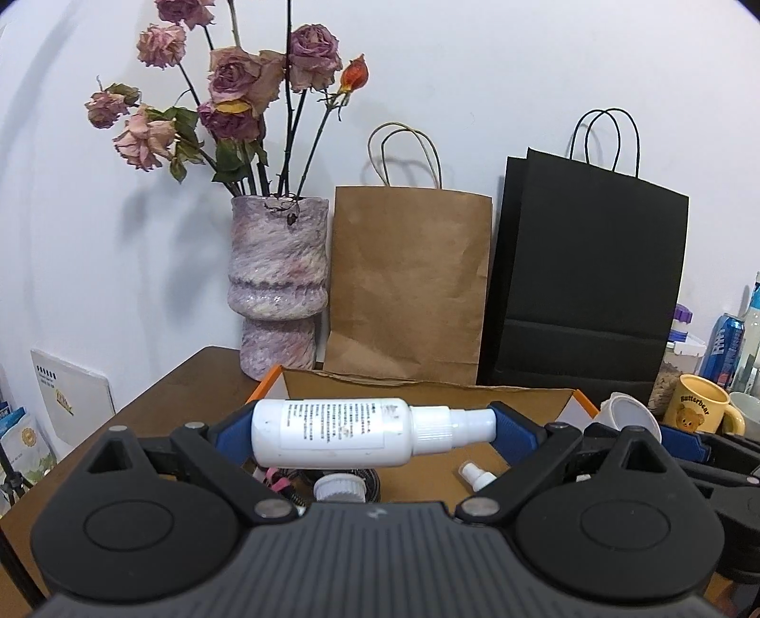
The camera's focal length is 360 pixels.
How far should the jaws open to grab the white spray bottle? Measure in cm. Around 2.6 centimetres
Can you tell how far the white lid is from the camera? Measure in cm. Around 24.1 centimetres
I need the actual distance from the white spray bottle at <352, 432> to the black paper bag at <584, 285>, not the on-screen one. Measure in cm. Around 36.4 centimetres
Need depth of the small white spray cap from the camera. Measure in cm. Around 28.2 centimetres
